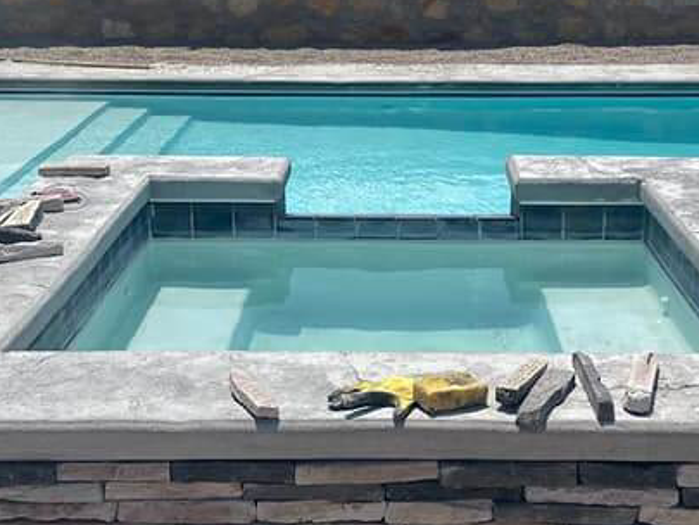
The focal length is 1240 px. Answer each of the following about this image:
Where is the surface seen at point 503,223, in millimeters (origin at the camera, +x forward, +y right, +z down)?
(7156, 893, -226)

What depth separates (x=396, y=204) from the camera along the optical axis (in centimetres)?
951

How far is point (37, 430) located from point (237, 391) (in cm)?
58

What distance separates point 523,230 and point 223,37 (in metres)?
8.14

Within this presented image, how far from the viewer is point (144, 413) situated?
360 cm

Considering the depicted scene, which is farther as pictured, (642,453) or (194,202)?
(194,202)

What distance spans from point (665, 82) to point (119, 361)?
8.99 meters

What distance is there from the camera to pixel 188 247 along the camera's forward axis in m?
6.95

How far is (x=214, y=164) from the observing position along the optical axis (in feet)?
23.3

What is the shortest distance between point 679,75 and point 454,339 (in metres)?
7.00

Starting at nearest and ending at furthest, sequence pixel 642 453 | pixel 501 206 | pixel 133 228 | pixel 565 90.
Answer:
pixel 642 453 → pixel 133 228 → pixel 501 206 → pixel 565 90

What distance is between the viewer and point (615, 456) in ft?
11.5

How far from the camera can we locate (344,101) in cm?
1200

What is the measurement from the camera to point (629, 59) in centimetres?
1328

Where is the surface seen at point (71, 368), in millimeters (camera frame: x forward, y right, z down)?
(3964, -883, 337)

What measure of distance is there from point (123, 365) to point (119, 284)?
2222mm

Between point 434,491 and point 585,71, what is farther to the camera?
point 585,71

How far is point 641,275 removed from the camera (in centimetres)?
651

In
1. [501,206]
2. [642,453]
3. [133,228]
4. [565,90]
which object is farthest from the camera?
[565,90]

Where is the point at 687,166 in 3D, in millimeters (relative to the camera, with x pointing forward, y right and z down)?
(6929, 1911, -542)

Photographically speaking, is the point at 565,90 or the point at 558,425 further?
the point at 565,90

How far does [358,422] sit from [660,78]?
9.22m

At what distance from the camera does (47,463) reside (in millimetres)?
3567
